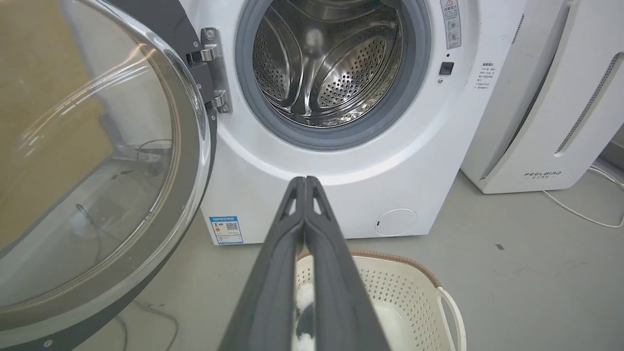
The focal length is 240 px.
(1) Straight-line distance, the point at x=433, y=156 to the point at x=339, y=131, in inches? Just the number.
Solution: 8.5
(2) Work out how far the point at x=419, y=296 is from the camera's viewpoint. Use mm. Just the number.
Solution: 467
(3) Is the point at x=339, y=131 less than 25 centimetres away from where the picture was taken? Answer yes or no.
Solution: No.
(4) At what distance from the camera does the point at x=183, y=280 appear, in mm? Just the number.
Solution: 609
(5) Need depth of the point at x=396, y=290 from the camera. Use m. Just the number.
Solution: 0.514
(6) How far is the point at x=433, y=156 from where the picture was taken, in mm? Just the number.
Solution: 517
